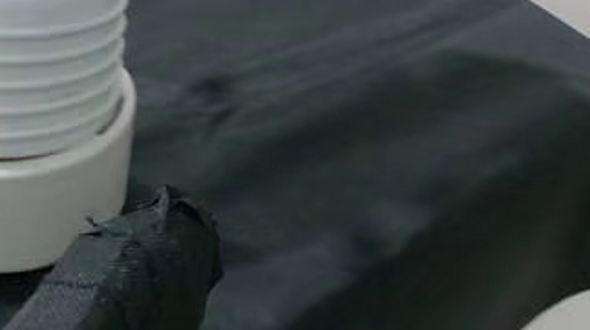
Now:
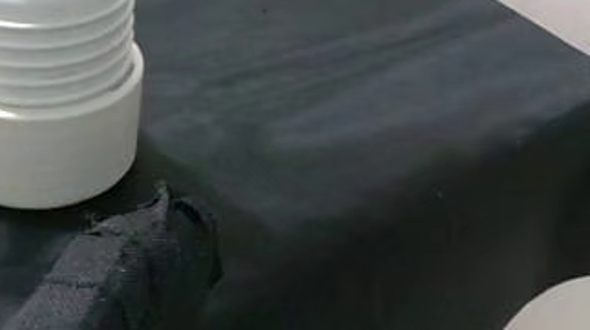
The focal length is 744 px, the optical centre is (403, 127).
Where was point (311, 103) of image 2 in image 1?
[307, 109]
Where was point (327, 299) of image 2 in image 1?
out of view
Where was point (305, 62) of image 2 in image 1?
[299, 61]
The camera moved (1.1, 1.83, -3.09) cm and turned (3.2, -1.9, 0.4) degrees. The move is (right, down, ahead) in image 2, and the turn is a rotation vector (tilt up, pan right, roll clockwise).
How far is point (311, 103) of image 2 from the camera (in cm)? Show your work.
In image 1: (307, 109)
Lens distortion: small
Without the rotation = (307, 109) rotated by (-3.2, 1.9, -0.4) degrees = (332, 151)
Parallax in y = 151 - 103 = 48 px
Pixels from centre = 151 - 127 = 24 px
Depth = (focal length × move down - pixels from centre × move ahead) / parallax = (744 × 1.83 - 24 × (-3.09)) / 48 = (1361.52 - (-74.16)) / 48 = 1435.68 / 48 = 29.9 cm
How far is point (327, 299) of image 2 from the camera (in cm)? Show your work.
In image 1: out of view, so can't triangulate
Estimated depth ≈ 23.8 cm
